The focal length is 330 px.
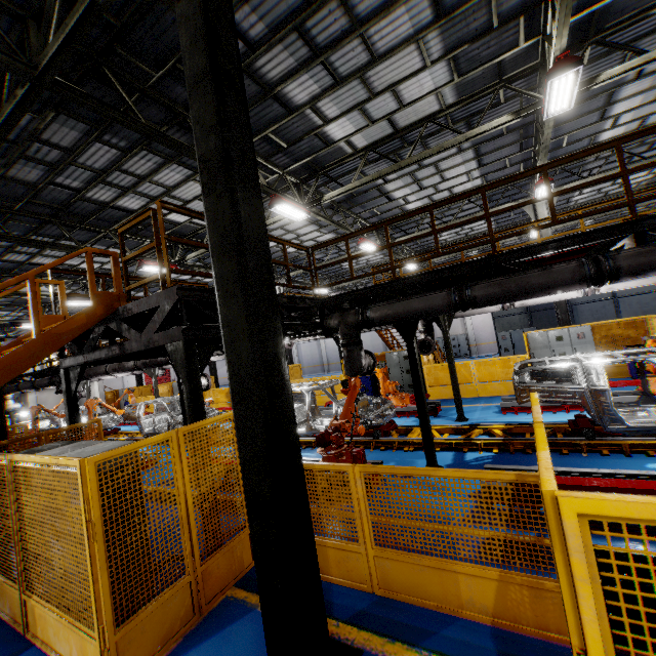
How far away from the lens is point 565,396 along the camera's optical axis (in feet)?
21.8

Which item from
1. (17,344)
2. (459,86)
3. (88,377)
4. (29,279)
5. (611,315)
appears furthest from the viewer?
(611,315)

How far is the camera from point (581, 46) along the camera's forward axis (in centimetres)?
776

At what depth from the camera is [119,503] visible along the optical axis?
377cm

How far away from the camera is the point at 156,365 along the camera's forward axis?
11031mm

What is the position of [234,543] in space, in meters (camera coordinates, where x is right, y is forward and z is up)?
(-1.30, 4.55, -2.99)

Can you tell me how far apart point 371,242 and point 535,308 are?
11.1m

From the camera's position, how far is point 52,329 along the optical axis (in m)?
4.76

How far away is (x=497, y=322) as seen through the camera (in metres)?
20.6

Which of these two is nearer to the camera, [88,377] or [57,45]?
[57,45]

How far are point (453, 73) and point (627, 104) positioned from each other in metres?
7.19

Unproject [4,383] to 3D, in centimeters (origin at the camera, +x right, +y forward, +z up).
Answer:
(-417, 423, -72)

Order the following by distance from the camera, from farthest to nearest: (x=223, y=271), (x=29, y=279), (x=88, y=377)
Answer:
(x=88, y=377) → (x=29, y=279) → (x=223, y=271)

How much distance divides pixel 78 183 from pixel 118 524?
10.7 meters

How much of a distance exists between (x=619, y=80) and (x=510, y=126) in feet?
9.08

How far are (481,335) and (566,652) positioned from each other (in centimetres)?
2955

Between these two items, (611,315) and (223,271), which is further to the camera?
(611,315)

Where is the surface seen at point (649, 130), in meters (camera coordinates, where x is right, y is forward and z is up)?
(4.98, 5.09, 3.06)

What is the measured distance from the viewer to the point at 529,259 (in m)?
7.16

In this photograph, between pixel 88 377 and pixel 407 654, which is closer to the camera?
pixel 407 654

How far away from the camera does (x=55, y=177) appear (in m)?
9.69

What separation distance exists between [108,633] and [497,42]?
1199 centimetres

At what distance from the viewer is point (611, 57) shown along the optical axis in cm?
851
